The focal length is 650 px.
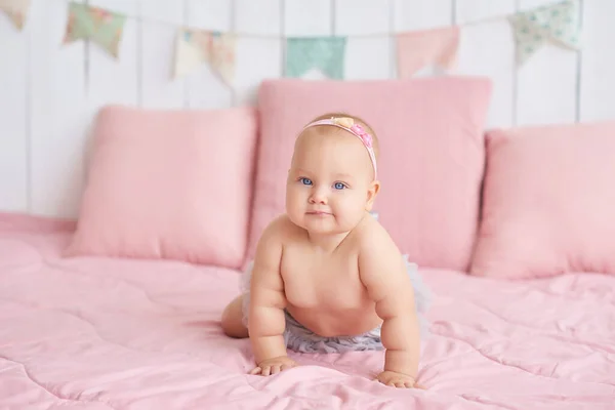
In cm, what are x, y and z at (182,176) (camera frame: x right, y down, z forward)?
(-36, -8, 185)

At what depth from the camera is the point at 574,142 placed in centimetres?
168

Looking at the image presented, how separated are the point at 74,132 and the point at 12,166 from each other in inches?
9.2

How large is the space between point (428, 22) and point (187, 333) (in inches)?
55.7

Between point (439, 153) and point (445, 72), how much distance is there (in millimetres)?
412

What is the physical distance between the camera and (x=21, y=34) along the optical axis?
213 cm

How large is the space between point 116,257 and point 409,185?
0.84 meters

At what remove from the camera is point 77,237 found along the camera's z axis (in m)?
1.86

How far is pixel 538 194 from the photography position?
166 centimetres

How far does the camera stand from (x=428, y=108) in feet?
5.97

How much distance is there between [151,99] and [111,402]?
5.11 feet

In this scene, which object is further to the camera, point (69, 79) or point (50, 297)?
point (69, 79)

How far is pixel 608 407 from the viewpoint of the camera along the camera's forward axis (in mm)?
753

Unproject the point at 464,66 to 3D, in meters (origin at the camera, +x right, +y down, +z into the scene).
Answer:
(0.50, -0.44, 2.05)

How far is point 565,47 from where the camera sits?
1.98 metres

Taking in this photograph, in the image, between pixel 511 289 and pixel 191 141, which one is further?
pixel 191 141

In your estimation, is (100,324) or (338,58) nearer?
(100,324)

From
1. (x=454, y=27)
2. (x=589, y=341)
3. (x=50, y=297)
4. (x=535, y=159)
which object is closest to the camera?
(x=589, y=341)

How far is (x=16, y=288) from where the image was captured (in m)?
1.41

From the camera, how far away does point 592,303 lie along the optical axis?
1.31 metres

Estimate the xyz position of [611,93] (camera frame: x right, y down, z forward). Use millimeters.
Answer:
(918, -336, 1948)

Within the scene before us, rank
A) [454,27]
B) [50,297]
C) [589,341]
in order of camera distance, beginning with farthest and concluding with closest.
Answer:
[454,27] → [50,297] → [589,341]

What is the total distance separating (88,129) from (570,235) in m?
1.53
